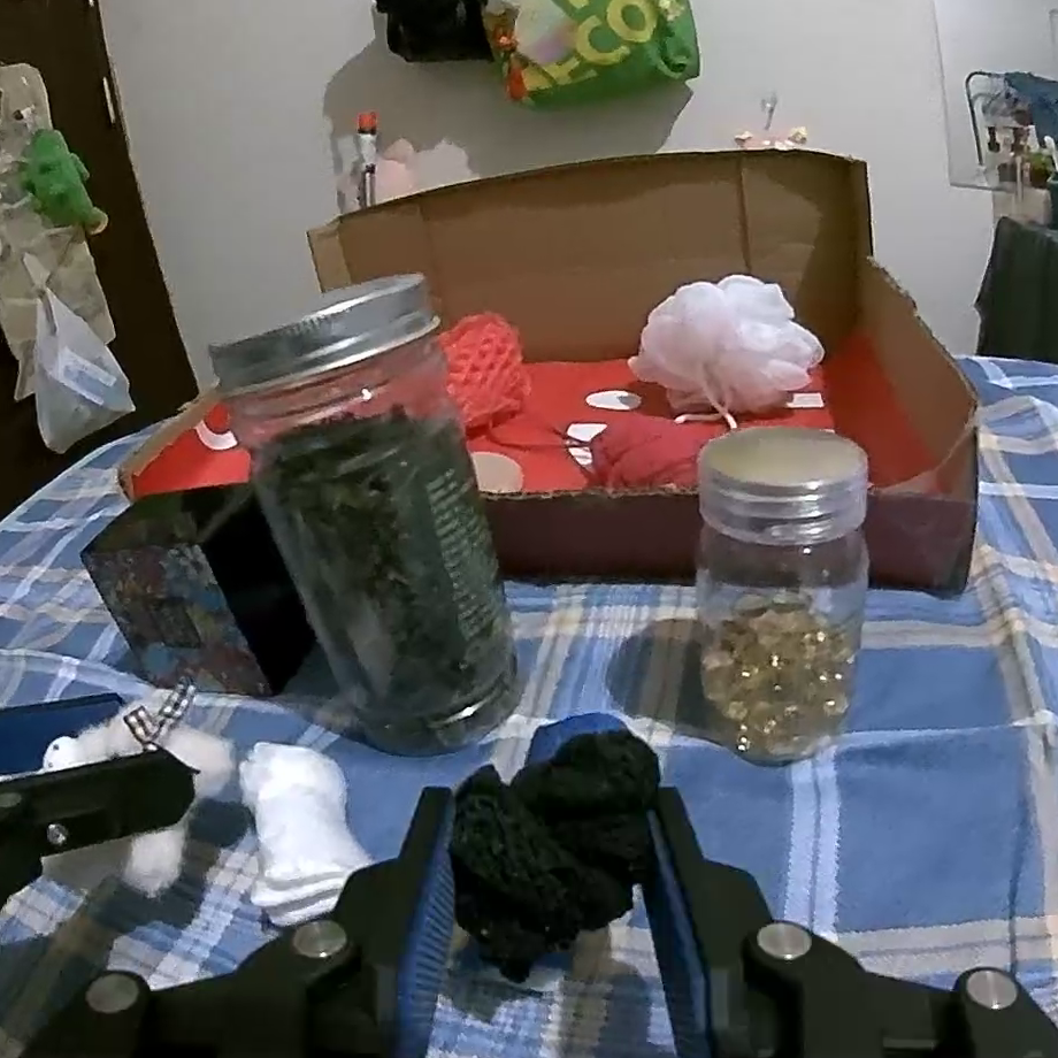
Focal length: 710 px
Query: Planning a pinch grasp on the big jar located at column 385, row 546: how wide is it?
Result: 53 mm
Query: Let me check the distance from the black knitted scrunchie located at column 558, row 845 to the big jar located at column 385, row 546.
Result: 87 mm
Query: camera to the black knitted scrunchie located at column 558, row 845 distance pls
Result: 108 mm
